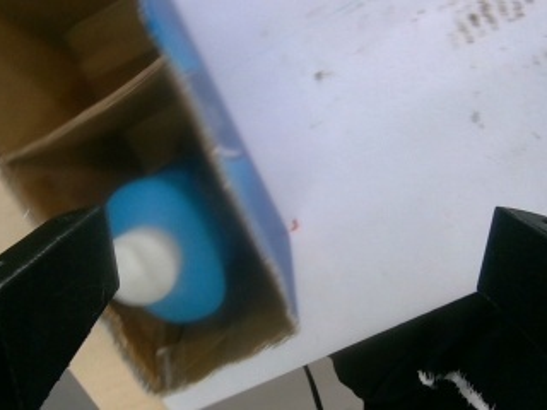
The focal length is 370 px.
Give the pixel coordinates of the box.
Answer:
(240,183)

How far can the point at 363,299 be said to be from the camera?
37.4 cm

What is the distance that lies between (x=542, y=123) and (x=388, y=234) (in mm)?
165

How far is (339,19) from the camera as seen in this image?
1.017 feet

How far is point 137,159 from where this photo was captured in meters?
0.33

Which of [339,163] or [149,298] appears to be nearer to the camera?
[149,298]

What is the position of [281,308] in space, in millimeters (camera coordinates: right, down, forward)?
(4, 61, 219)

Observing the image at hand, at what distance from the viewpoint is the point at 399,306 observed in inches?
14.86

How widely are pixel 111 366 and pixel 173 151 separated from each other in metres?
0.26

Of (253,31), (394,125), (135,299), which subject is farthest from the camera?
(394,125)

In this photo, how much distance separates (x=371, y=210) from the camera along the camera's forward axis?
0.35m

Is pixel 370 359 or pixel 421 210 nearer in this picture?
pixel 421 210

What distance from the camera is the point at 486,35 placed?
31.6cm

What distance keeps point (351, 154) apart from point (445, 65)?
0.11m

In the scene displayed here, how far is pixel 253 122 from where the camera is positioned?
0.33 metres

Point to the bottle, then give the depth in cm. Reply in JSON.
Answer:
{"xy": [166, 253], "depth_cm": 15.7}

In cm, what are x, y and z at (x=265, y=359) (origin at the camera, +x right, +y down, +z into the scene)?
(-0.9, 16.3, 38.9)

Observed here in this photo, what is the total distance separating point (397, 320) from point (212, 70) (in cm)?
30.0

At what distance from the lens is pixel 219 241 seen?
199mm
